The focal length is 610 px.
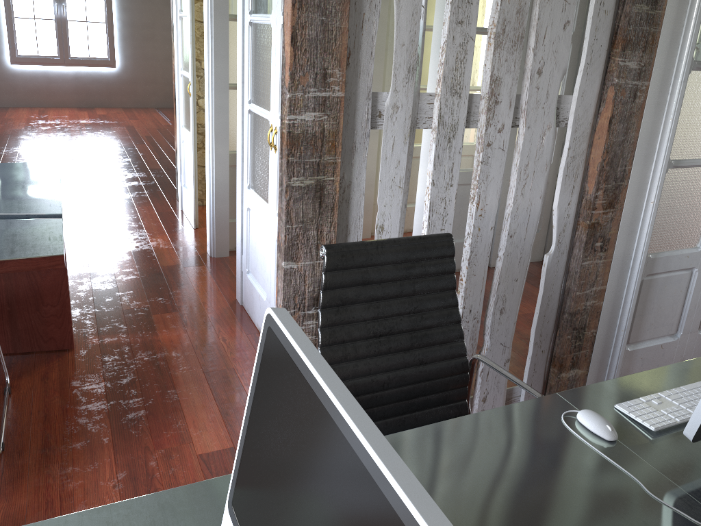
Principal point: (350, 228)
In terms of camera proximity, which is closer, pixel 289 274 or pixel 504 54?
pixel 289 274

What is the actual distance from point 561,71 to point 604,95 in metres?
0.25

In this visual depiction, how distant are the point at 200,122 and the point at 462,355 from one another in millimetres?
3936

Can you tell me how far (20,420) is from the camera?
245 cm

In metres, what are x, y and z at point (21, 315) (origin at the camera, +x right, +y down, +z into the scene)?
(-1.55, 0.41, 2.86)

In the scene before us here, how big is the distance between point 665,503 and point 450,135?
1259mm

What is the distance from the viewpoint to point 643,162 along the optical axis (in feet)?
8.04

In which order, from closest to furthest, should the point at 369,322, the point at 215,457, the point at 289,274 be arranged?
the point at 369,322
the point at 289,274
the point at 215,457

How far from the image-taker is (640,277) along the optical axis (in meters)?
2.63

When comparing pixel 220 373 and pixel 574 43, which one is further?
pixel 574 43

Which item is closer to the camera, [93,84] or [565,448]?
[565,448]

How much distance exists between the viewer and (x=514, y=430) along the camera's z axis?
4.55ft

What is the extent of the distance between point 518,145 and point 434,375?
929 mm

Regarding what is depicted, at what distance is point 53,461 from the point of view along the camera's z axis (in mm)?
2238

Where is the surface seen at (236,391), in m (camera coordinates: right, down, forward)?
(-0.51, 0.73, 2.73)

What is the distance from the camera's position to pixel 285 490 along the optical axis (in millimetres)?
722

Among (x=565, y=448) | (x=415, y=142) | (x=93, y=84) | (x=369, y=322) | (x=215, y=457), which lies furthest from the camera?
(x=93, y=84)

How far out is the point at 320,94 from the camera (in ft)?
5.84

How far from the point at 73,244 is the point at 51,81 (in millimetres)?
7015

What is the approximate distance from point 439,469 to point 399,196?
1.01m

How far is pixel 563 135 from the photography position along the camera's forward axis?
4289 mm

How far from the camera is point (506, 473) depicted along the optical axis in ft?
4.10

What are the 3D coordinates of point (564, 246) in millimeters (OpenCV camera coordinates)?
(873, 73, 2473)
